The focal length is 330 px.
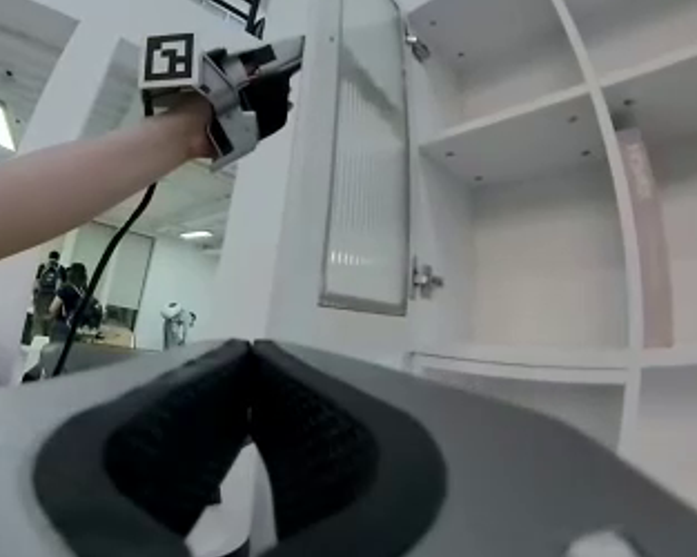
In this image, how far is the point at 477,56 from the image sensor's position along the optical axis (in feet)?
2.232

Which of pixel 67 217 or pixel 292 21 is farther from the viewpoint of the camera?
pixel 292 21

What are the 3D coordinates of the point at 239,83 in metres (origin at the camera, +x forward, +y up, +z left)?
(0.284, 0.193, 0.103)

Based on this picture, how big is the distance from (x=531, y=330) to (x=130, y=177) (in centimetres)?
67.5

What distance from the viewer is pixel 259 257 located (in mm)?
1294

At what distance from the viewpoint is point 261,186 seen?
4.489ft

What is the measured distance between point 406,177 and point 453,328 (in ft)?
0.922

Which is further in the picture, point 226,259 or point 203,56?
point 226,259

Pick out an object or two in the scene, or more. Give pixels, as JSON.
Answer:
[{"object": "door", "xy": [366, 139]}]

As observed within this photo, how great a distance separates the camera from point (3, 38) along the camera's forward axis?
1.031 m

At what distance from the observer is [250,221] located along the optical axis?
138.7 centimetres

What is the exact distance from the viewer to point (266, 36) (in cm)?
162.2

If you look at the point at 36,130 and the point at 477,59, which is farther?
the point at 36,130

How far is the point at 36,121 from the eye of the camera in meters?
0.816

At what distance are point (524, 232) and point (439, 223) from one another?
0.635ft

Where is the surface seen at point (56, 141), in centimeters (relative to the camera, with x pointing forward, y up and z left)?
(89.3, 46.8, 110.8)

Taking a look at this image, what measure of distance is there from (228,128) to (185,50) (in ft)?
0.297

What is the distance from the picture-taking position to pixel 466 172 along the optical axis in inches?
24.93
